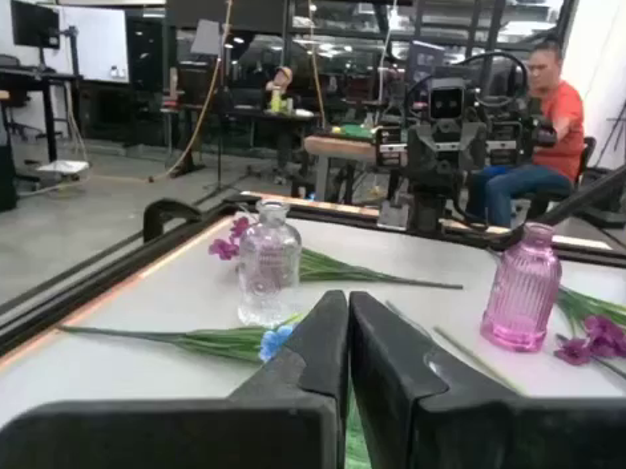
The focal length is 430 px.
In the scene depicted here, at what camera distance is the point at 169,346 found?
0.41m

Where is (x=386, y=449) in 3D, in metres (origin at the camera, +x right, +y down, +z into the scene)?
(0.013, 0.037, 0.074)

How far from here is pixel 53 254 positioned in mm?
2752

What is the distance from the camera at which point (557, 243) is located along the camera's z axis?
2.523 feet

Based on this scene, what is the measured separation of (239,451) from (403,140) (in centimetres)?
58.7

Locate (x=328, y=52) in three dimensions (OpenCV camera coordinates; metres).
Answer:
(0.156, -1.793, 4.244)

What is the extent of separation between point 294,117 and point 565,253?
3210 mm

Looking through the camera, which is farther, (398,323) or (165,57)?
(165,57)

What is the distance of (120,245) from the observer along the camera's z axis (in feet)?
9.72

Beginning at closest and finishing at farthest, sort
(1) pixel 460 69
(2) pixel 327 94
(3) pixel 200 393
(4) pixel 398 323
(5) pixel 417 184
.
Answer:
1. (4) pixel 398 323
2. (3) pixel 200 393
3. (1) pixel 460 69
4. (5) pixel 417 184
5. (2) pixel 327 94

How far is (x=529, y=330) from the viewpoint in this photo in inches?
17.61

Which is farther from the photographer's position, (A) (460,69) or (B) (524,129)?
(A) (460,69)

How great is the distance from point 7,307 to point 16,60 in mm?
3185

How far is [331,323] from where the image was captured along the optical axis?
8.5 centimetres

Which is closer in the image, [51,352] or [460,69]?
[51,352]

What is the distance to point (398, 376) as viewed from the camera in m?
0.07

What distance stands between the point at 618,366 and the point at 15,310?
244.4 cm

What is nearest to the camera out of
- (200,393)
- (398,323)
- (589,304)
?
(398,323)

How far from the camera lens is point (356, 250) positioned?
685 millimetres

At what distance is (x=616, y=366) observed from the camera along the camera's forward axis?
17.38 inches

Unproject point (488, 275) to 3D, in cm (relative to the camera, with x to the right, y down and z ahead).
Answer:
(25.6, 6.0, 63.1)

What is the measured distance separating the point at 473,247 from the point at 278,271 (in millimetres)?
428

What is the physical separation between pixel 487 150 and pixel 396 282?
0.20 metres
